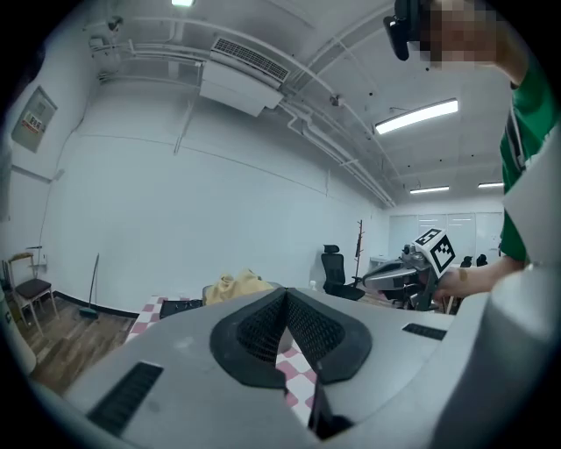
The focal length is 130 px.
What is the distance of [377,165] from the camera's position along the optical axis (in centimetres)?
283.7

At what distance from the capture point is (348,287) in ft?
6.539

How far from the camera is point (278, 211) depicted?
1966 millimetres

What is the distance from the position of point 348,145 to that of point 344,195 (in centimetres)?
124.5

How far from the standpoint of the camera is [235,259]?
1.613m

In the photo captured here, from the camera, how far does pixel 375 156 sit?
120.66 inches

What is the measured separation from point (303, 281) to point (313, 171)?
6.765 ft

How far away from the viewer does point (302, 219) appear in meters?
2.229

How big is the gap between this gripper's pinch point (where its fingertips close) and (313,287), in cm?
72.9

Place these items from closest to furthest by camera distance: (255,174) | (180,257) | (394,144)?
(180,257)
(255,174)
(394,144)

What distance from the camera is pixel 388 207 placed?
4.413 metres

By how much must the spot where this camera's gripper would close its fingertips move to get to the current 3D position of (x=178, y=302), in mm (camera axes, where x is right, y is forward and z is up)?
(-549, 407, -352)

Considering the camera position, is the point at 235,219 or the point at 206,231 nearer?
the point at 206,231

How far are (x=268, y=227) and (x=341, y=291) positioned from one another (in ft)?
4.948

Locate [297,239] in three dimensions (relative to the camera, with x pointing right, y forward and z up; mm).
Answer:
(238, 2158, -267)

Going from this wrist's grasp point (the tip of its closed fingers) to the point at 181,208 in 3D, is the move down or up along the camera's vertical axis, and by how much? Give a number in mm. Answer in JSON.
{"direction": "up", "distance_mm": 227}

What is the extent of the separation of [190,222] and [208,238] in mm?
273

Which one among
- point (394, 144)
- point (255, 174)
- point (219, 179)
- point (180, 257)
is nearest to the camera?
point (180, 257)

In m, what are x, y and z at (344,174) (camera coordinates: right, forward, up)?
(1.507, 3.004, 1.211)

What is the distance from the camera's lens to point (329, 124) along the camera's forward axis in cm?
184.0

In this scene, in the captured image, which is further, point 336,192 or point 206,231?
point 336,192

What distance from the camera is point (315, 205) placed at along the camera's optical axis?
2.394m

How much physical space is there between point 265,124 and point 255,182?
1059mm

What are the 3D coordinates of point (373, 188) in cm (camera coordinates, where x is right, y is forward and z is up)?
(244.7, 310.9, 94.0)

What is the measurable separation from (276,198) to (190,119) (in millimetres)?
1638

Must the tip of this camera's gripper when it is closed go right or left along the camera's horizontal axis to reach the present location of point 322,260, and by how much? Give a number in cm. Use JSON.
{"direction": "right", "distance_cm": 63.7}

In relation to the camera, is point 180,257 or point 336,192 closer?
point 180,257
